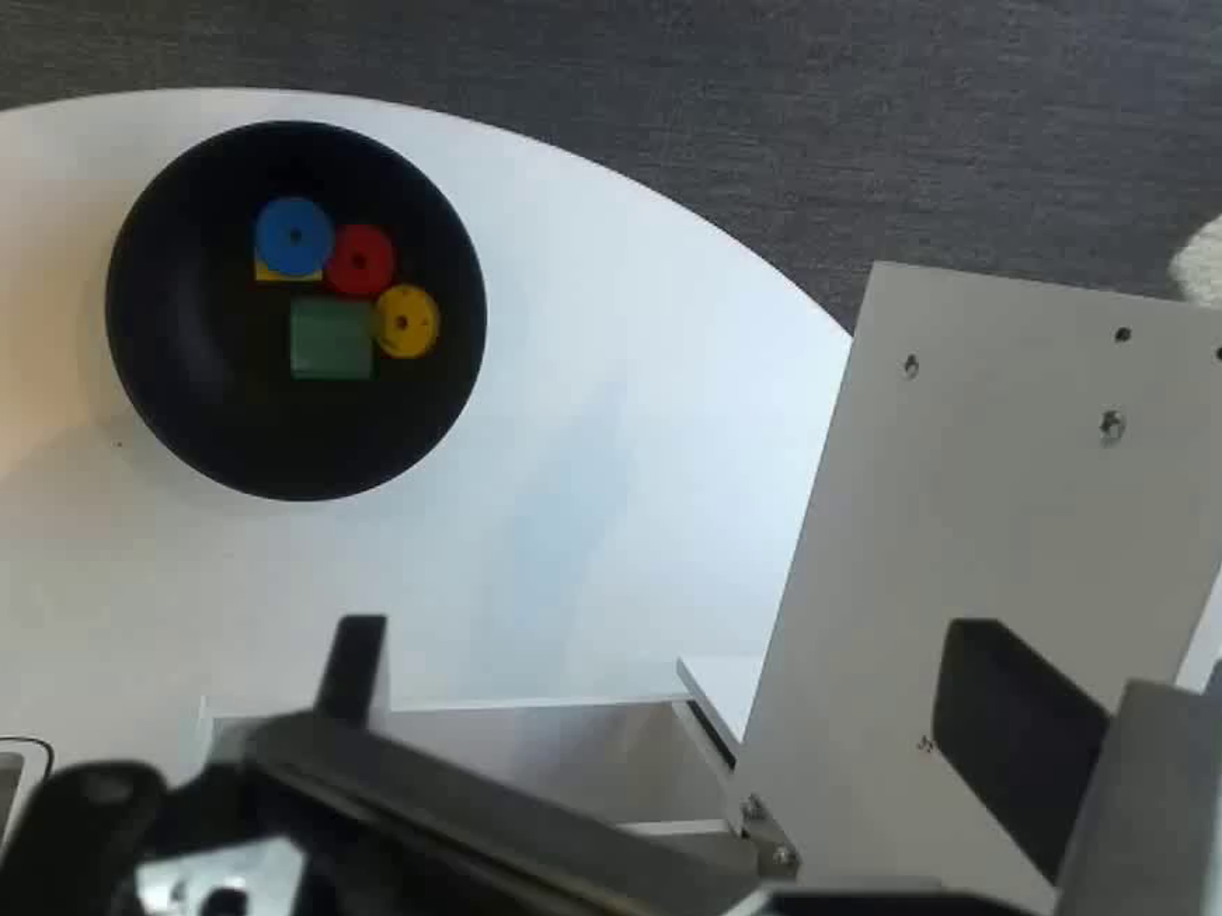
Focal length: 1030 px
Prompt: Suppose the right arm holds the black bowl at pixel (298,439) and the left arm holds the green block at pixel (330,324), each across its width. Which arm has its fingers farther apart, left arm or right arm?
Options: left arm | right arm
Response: right arm

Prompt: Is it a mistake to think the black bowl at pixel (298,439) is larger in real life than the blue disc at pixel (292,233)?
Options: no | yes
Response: no

